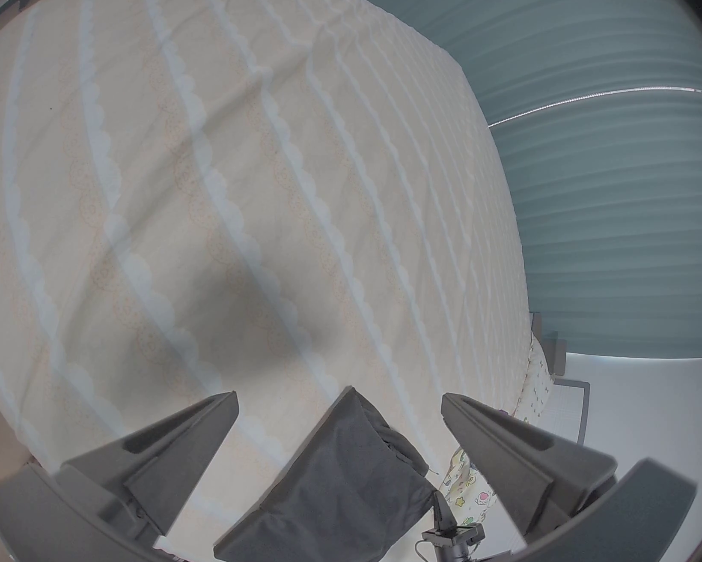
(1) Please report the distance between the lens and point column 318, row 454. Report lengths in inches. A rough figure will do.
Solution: Estimated at 7 in.
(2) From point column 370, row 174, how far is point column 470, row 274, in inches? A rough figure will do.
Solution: Roughly 12 in in a straight line.
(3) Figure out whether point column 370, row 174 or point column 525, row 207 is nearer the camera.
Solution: Point column 370, row 174 is closer.
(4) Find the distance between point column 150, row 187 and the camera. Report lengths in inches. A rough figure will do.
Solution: Roughly 4 in.
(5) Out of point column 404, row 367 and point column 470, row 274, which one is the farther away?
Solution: Probably point column 470, row 274.
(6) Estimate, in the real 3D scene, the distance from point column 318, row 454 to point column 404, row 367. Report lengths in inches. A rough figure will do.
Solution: approx 6 in
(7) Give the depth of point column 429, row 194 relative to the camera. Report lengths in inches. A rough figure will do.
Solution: Its depth is about 13 in.
